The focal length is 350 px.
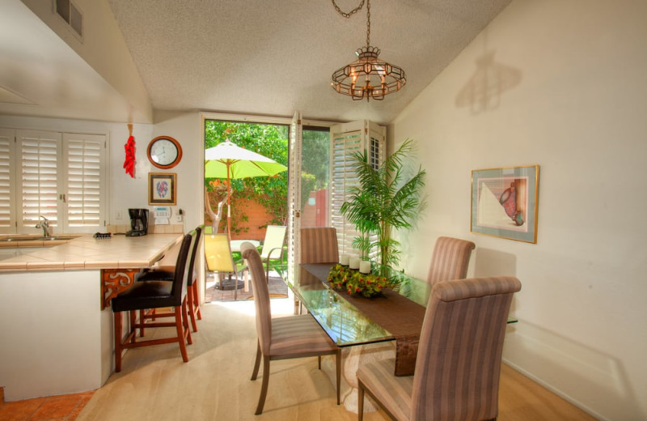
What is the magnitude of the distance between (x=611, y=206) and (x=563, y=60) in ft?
3.29

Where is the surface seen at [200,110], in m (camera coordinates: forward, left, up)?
(4.01, 1.39, 1.13)

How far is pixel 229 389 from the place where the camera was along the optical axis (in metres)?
2.38

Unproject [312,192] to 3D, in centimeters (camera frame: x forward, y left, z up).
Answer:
(429, 13, 22)

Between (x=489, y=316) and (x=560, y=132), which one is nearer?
(x=489, y=316)

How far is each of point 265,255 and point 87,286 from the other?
2.82 m

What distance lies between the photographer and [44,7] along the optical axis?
5.50 feet

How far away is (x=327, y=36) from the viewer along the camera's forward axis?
2965 millimetres

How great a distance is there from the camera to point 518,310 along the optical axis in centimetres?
266

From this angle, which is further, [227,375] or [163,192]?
[163,192]

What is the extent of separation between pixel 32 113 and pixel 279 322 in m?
3.34

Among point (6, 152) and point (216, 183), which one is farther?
point (216, 183)

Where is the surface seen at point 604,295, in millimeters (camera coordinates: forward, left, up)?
(2074, -1651, -496)

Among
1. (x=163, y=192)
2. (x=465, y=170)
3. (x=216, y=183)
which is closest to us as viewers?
(x=465, y=170)

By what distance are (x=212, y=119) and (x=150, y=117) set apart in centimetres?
65

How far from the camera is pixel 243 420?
2.05 meters

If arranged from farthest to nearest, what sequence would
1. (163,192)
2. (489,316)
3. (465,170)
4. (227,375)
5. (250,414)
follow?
(163,192)
(465,170)
(227,375)
(250,414)
(489,316)

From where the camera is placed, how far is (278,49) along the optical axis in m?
3.07

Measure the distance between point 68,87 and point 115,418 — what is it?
7.60ft

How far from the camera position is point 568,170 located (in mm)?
2281

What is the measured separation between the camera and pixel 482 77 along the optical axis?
9.86ft

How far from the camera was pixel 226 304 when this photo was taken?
415cm

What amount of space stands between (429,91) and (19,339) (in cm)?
396
